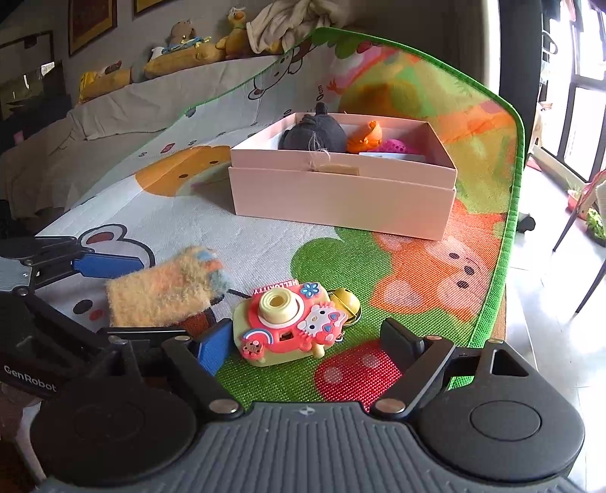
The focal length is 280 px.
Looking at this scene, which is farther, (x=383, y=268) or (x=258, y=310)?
(x=383, y=268)

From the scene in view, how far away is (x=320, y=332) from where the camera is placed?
0.121 metres

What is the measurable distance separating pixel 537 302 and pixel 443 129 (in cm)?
94.1

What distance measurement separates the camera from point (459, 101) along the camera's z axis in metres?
0.334

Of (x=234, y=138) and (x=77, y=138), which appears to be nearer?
(x=234, y=138)

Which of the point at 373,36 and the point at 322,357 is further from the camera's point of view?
the point at 373,36

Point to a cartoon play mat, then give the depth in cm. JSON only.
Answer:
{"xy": [265, 243], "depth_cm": 23.4}

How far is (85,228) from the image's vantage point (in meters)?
0.269

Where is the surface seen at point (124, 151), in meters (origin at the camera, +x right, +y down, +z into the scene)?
(-0.738, -0.420, 0.920)

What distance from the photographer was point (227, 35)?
1.009m

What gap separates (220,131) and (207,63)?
627mm

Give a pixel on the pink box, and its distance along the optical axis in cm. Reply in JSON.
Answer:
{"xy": [341, 197], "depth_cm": 22.9}

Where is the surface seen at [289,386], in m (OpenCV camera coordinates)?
(-0.009, 0.066, 0.132)

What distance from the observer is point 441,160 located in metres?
0.236

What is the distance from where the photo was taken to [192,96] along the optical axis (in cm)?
107.9

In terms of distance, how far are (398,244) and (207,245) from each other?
16.1cm

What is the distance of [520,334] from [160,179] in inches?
43.03

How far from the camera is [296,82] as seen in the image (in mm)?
623

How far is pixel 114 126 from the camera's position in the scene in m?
1.243
